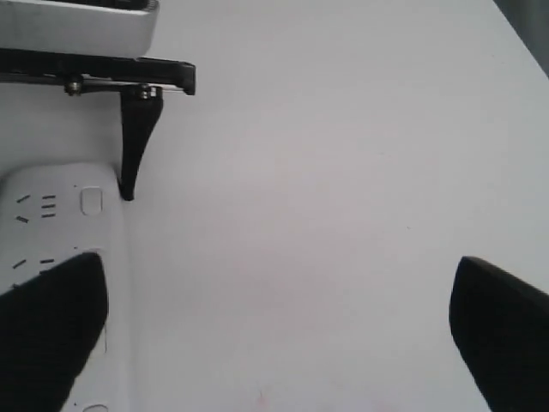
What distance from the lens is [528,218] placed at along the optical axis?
364 mm

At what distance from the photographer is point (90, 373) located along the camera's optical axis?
22.6 centimetres

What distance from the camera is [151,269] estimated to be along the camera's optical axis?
0.287 meters

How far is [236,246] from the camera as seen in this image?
0.306 meters

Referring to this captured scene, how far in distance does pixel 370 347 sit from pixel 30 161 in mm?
272

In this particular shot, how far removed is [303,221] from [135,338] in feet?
0.466

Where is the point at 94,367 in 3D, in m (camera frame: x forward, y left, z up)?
(0.228, 0.095, -0.096)

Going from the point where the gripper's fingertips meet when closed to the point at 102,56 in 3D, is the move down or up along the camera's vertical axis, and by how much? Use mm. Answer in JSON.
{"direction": "up", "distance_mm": 94}

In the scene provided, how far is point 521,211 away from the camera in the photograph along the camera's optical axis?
0.366m

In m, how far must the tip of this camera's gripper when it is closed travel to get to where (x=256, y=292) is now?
0.177

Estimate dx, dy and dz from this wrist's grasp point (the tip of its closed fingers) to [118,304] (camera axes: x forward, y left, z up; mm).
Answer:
(128, 92, -34)

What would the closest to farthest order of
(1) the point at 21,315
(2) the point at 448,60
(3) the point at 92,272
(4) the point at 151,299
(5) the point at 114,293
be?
(1) the point at 21,315 → (3) the point at 92,272 → (5) the point at 114,293 → (4) the point at 151,299 → (2) the point at 448,60

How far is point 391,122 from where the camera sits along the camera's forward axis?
0.387 m

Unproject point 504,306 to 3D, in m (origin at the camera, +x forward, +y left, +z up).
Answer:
(0.097, -0.052, -0.027)

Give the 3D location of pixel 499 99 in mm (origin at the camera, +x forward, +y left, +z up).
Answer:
(425, -225, 88)

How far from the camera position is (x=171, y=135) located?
34.0cm

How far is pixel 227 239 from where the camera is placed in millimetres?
307

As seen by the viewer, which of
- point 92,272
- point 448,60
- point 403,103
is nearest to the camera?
point 92,272

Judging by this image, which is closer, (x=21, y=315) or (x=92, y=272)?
(x=21, y=315)

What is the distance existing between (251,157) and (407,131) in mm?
147

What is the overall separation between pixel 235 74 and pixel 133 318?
0.223m

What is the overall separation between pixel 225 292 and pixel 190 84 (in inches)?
5.57

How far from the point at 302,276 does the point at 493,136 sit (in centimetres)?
23.9

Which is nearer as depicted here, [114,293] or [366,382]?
[114,293]

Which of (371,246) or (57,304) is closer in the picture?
(57,304)

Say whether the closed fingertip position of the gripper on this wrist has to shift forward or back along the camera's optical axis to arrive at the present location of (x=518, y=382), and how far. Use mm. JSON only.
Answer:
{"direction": "back", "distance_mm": 28}

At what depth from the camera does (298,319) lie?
28.9 cm
